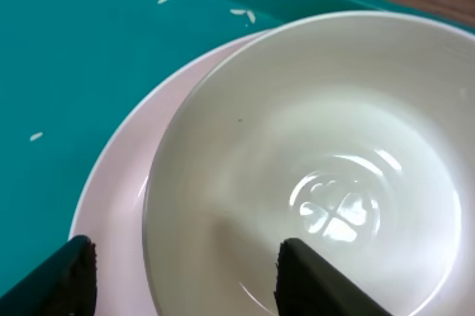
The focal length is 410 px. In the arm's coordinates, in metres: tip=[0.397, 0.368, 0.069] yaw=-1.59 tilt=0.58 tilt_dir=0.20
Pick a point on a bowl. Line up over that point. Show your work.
Bowl: at (370, 139)
Spot straight below the gripper: (201, 237)
Error right in the image: about 0.055 m
Error up in the image: about 0.031 m
Image right, in the arm's axes = (cos(yaw), sin(yaw)) = (cos(-1.59), sin(-1.59)) = (-0.019, -1.000)
Image up, in the arm's axes = (-sin(yaw), cos(yaw)) = (1.000, -0.019)
Move = error right * image right + error up * image up = 0.055 * (-0.019, -1.000) + 0.031 * (1.000, -0.019) = (0.030, -0.056) m
Goal = tip + move = (0.397, 0.368) + (0.030, -0.056) = (0.427, 0.312) m
Length of the move = sqrt(0.030^2 + (-0.056)^2) = 0.064 m
Lined up already (within 0.02 m)? 0.064 >= 0.02, so no
